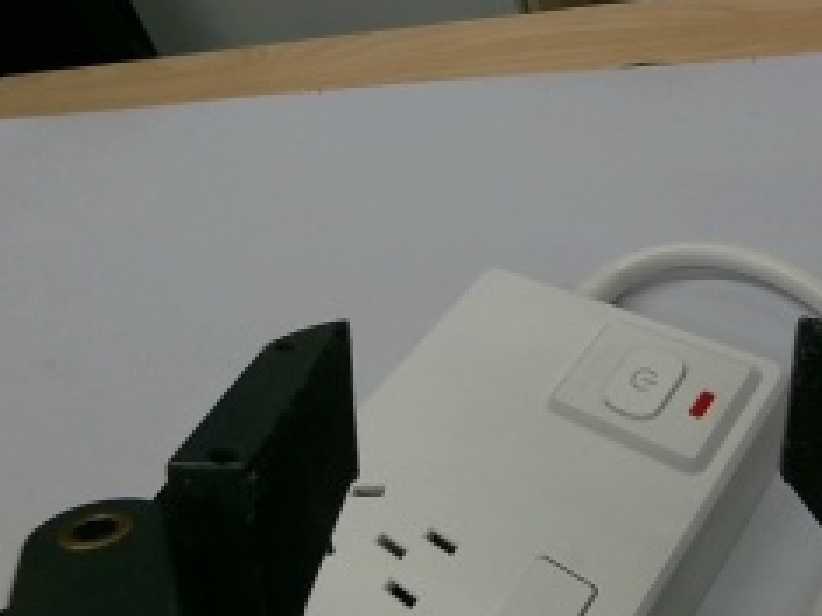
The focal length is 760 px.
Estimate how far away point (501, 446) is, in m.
0.17
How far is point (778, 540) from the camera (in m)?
0.16
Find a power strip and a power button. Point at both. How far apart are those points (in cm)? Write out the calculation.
Power strip: at (564, 439), depth ≈ 16.2 cm
Power button: at (648, 372), depth ≈ 16.4 cm
Gap in the image plane ≈ 2.3 cm
Depth gap = 16.4 − 16.2 = 0.2 cm
Total distance = √(gap in the image plane² + depth gap²) = √(2.3² + 0.2²) = 2.3 cm
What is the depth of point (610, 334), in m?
0.18
